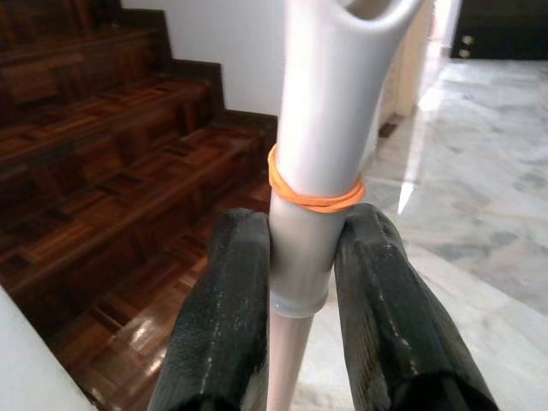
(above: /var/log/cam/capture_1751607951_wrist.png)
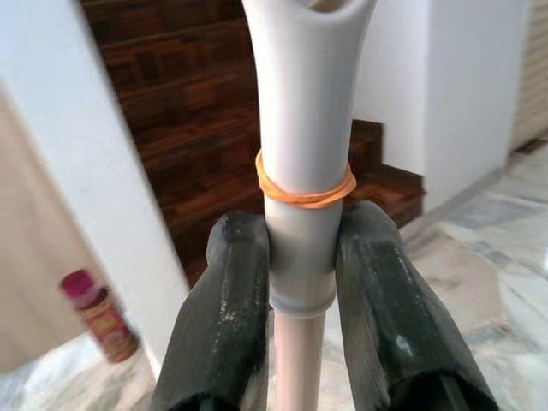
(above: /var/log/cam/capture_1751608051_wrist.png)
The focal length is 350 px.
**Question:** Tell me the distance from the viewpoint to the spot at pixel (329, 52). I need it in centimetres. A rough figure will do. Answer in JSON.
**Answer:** {"result_cm": 6}

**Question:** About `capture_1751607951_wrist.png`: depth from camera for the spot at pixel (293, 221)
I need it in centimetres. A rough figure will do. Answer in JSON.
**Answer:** {"result_cm": 8}

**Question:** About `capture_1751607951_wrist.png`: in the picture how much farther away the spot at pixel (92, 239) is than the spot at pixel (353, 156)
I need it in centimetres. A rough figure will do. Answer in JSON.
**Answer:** {"result_cm": 72}

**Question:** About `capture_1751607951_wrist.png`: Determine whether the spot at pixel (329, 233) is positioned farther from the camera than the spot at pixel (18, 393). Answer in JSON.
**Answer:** {"result": false}

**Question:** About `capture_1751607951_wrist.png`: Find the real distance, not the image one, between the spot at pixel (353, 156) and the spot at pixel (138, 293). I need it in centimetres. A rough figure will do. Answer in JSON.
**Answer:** {"result_cm": 88}

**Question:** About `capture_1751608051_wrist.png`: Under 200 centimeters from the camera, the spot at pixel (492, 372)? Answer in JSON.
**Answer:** {"result": true}

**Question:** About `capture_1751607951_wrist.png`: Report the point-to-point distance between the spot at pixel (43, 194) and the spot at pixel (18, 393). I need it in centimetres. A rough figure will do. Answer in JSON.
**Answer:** {"result_cm": 54}

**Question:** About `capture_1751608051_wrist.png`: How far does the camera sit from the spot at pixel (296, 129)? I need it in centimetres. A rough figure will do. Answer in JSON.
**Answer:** {"result_cm": 7}

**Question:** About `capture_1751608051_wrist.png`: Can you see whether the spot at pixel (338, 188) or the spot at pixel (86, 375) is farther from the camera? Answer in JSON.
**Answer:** {"result": "spot at pixel (86, 375)"}

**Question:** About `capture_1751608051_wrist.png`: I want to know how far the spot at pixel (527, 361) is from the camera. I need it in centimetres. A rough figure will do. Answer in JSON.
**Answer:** {"result_cm": 85}

